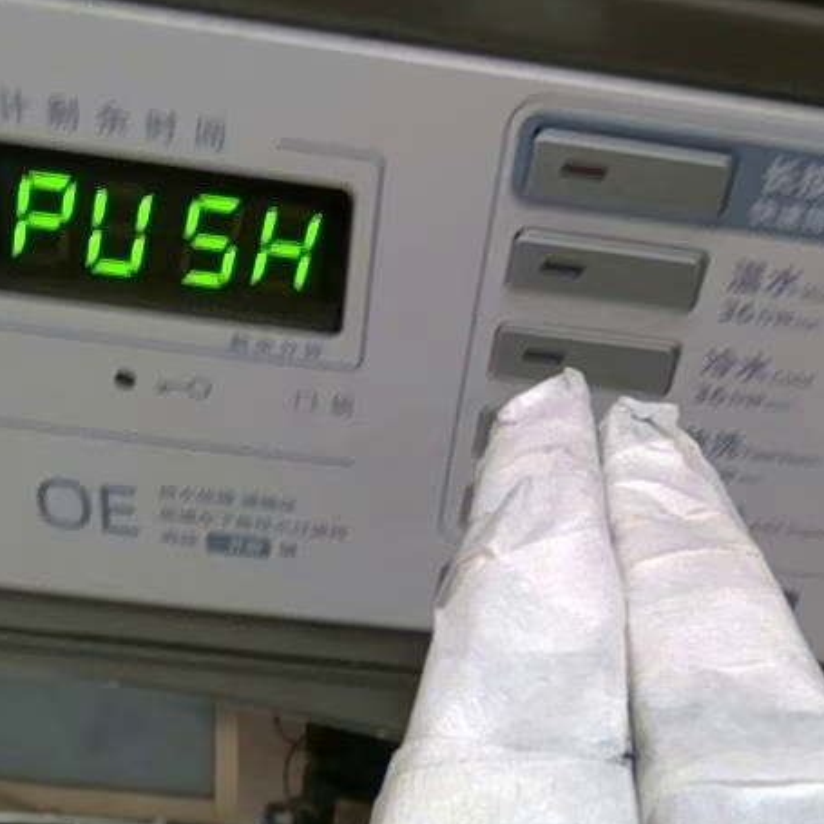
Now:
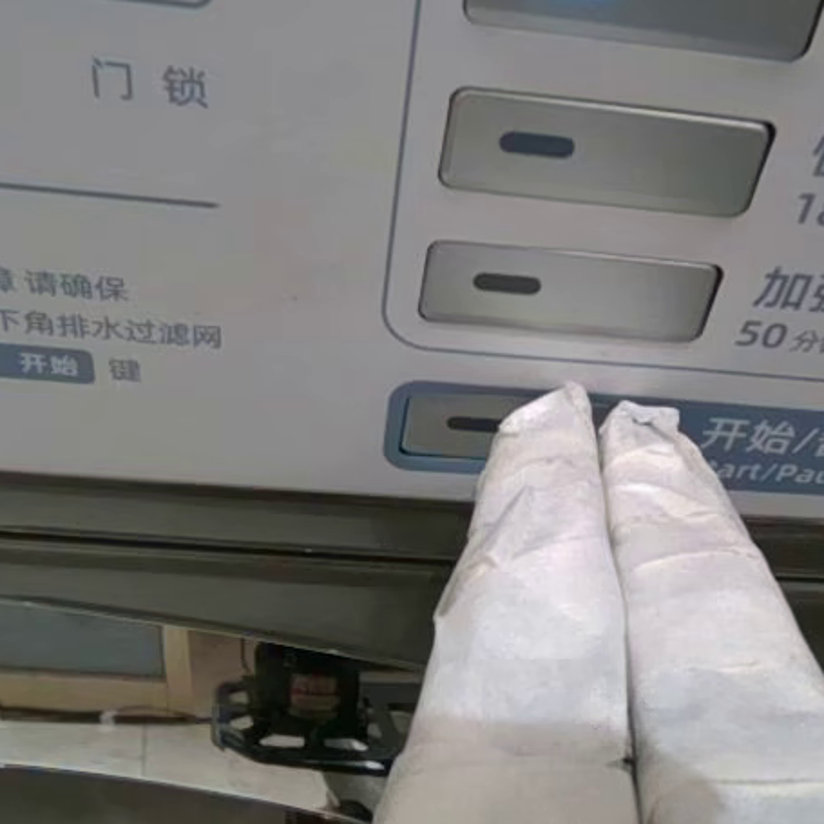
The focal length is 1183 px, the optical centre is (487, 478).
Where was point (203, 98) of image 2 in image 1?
[351, 412]
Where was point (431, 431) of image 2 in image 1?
hidden
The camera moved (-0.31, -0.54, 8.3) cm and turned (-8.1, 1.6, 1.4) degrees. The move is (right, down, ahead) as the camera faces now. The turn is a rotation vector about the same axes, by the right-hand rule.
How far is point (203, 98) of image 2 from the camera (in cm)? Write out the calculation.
Same point in image 1: (351, 412)
Lens distortion: small
Corrected for the turn = (351, 412) rotated by (8.1, -1.6, -1.4) degrees = (311, 245)
Disparity in y = 245 − 98 = 147 px
Pixels from centre = 245 − 478 = -233 px
Depth = (focal length × move down − pixels from centre × move ahead) / disparity = (1183 × (-0.54) − (-233) × 8.3) / 147 = (-638.82 − (-1933.9)) / 147 = 1295.08 / 147 = 8.8 cm
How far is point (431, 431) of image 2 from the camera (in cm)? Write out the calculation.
Same point in image 1: hidden, so can't triangulate
Estimated depth ≈ 12.5 cm
